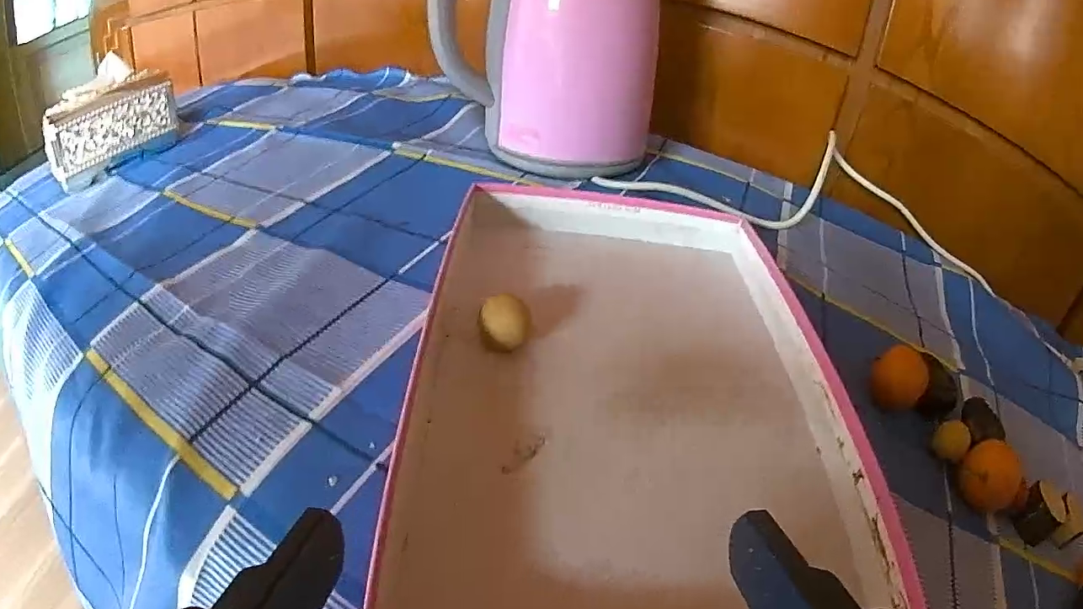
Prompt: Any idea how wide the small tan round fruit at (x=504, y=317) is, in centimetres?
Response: 2.3 cm

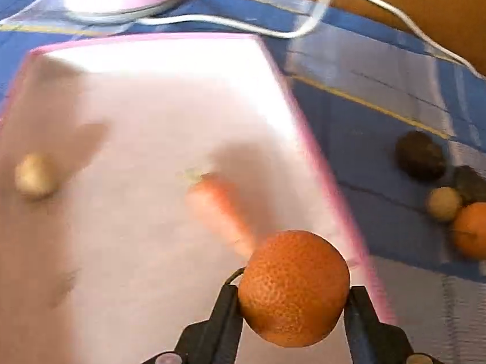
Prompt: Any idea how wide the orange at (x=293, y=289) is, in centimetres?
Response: 3.1 cm

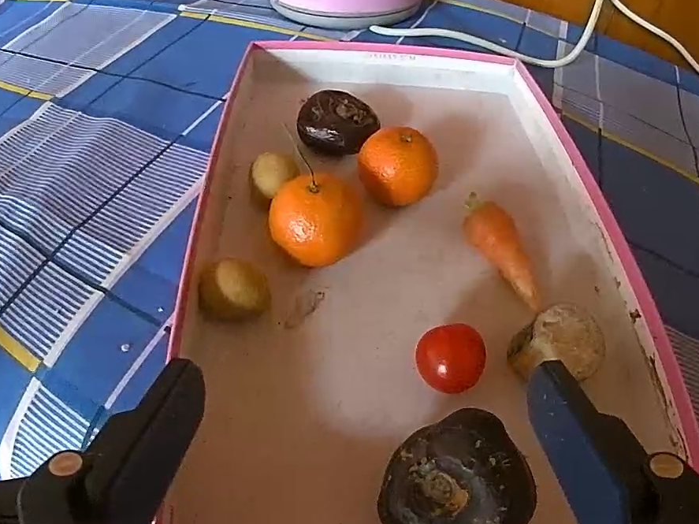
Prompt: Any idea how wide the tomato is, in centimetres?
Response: 2.5 cm

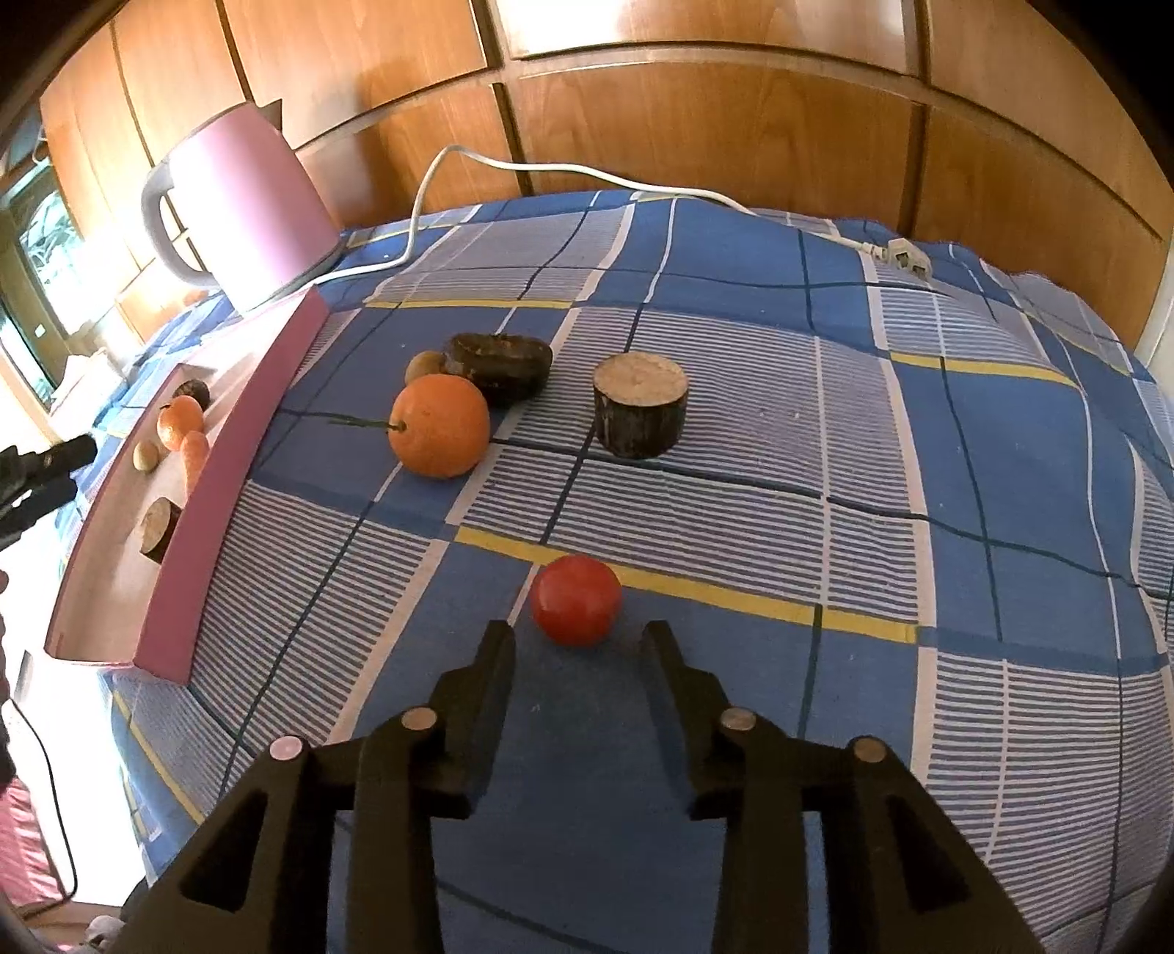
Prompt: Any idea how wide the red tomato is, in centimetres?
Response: 2.3 cm

